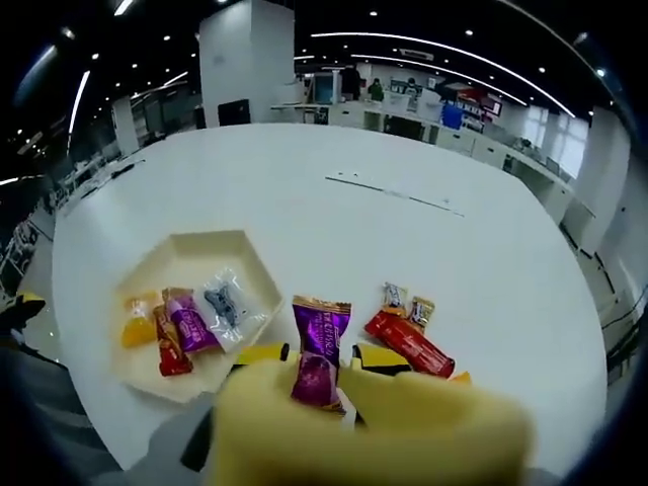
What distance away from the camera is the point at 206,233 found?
0.777 feet

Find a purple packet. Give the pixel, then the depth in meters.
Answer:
[321, 349], 0.110 meters

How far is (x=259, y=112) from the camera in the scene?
2.318 meters

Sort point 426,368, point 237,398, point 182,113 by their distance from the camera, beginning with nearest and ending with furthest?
point 237,398 → point 426,368 → point 182,113

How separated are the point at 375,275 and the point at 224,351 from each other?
17.7 centimetres

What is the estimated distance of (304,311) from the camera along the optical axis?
125 millimetres

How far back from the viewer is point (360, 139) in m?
0.716

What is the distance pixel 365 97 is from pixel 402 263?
5.875 metres

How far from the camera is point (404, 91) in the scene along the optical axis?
438.0cm

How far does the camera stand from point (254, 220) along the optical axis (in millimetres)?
316

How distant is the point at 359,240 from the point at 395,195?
0.533 feet

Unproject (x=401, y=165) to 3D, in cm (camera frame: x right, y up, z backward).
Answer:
(21.6, 22.4, -51.6)

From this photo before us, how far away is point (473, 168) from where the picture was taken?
1.942 ft

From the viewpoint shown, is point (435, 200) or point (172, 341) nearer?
point (172, 341)

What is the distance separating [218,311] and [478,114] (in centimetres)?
571.0

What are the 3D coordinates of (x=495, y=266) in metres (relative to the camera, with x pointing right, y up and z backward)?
(0.264, -0.027, -0.244)

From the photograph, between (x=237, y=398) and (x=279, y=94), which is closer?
(x=237, y=398)

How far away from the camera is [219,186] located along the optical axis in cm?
41.2

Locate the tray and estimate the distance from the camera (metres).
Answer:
(191, 243), 0.239 metres
